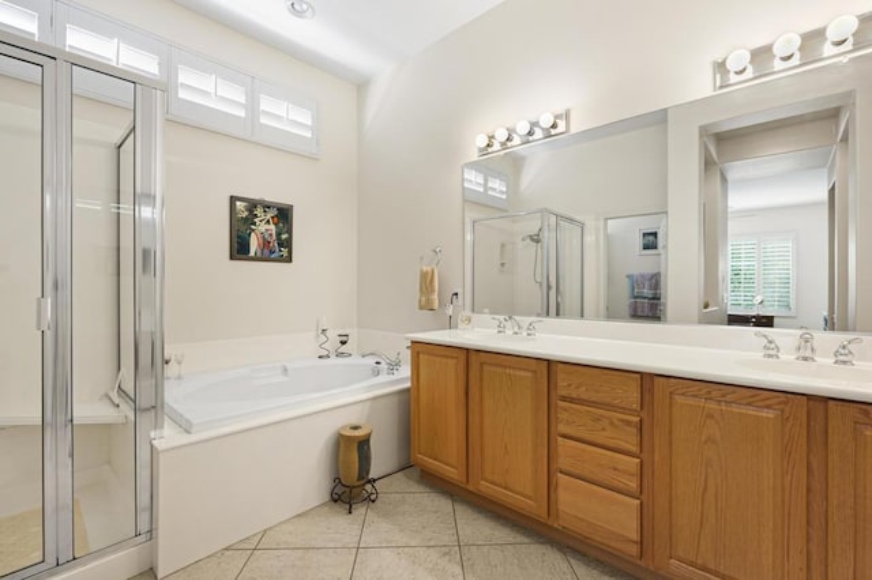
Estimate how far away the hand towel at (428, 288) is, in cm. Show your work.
Edges: (428, 266), (428, 311)
True span ≈ 33.2 cm
Span in the image = 311 − 266 = 45 px
Focal length ≈ 400 px
Distance = focal length × true span ÷ span in the image = 400 × 33.2 ÷ 45 = 295.1 cm
